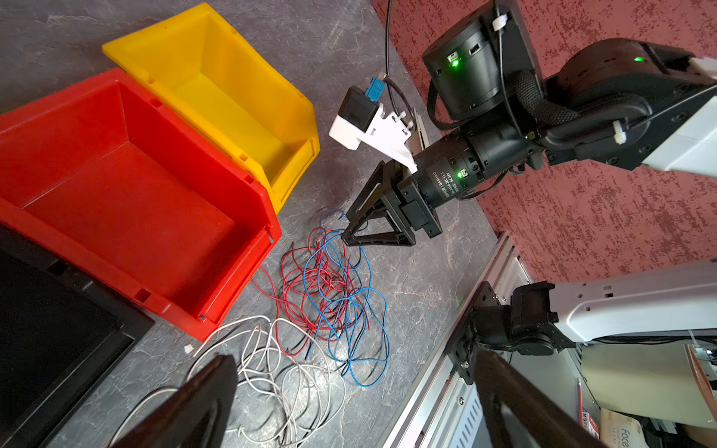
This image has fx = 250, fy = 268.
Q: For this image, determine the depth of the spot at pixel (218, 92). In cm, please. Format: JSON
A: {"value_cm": 32}
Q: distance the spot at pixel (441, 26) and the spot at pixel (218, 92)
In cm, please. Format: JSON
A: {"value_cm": 56}
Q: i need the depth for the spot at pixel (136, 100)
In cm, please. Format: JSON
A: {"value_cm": 20}
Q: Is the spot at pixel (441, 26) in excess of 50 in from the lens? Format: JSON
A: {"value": false}
